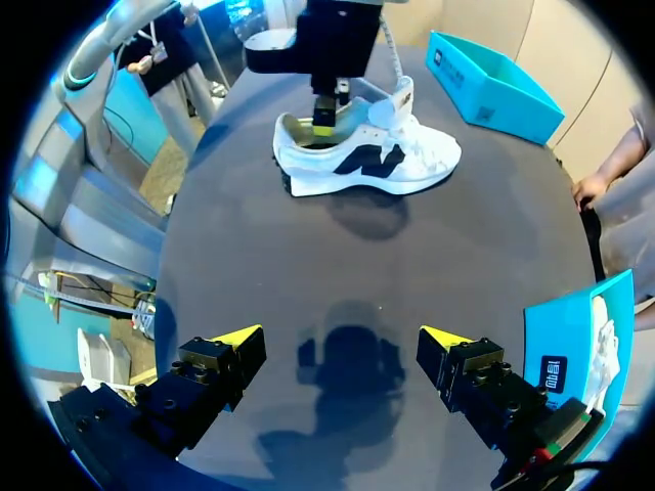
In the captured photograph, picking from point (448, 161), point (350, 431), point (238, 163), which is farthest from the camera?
point (238, 163)

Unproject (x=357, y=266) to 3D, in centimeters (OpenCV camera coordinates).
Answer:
(2.1, 2.0, 28.5)

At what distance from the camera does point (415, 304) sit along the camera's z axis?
0.27 m

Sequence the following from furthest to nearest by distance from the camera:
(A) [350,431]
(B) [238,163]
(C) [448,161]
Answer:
(B) [238,163], (C) [448,161], (A) [350,431]

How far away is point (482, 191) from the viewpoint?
0.31m

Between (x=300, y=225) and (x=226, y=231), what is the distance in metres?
0.13

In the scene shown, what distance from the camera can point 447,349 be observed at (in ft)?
0.26

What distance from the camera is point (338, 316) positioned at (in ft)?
0.88

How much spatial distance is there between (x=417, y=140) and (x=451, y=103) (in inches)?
12.51

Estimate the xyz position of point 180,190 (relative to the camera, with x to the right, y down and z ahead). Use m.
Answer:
(-0.347, -0.131, 0.354)

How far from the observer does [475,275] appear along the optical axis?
27.0 centimetres

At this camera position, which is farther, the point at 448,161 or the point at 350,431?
the point at 448,161

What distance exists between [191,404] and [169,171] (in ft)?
7.36

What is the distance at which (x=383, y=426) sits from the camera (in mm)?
215

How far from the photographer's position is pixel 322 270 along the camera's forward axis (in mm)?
286

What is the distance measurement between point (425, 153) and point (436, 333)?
25.7 centimetres

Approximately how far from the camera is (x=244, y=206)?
12.86 inches

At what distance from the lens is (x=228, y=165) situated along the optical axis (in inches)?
14.22

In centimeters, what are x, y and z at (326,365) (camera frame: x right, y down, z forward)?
(-1.9, 14.6, 24.7)

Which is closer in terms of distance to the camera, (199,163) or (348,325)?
(348,325)

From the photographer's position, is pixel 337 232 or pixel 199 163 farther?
pixel 199 163

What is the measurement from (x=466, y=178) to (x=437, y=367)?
34.8cm

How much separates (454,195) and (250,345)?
0.35 m
